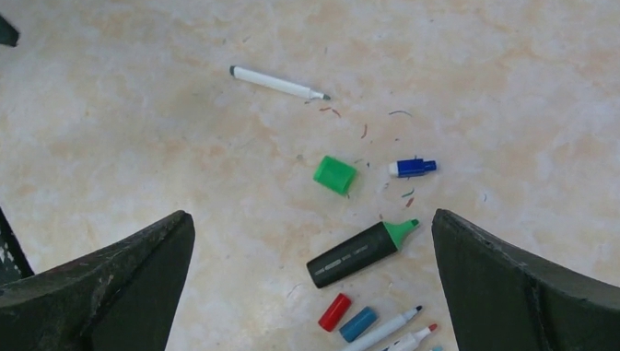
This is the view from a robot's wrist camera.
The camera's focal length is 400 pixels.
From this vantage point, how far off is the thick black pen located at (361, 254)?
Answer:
32.3 centimeters
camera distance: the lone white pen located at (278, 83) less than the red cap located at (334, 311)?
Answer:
no
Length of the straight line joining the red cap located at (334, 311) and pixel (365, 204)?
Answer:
9.4 centimeters
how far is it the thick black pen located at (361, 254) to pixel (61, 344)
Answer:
26.5 centimeters
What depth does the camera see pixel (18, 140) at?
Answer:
44.9 centimeters
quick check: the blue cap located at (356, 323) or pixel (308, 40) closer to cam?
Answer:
the blue cap located at (356, 323)
